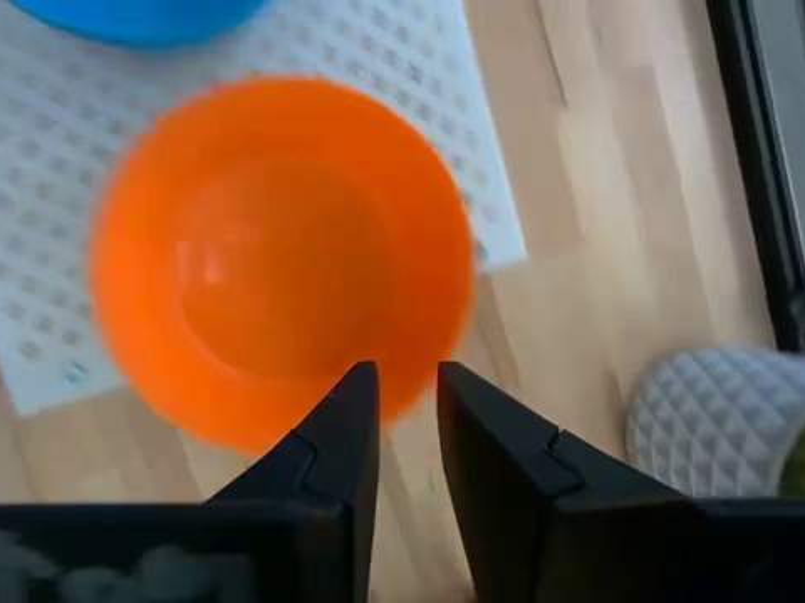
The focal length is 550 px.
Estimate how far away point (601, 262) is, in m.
0.393
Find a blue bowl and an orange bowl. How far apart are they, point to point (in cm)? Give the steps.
Blue bowl: pixel (148, 24), depth ~ 16.3 cm
Orange bowl: pixel (282, 270), depth ~ 19.8 cm
Gap across the image ~ 8.0 cm
Depth gap = 19.8 - 16.3 = 3.5 cm
Total distance = sqrt(gap across the image**2 + depth gap**2) = sqrt(8.0**2 + 3.5**2) = 8.7 cm
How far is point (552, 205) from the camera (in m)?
0.384
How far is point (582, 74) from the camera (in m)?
0.381
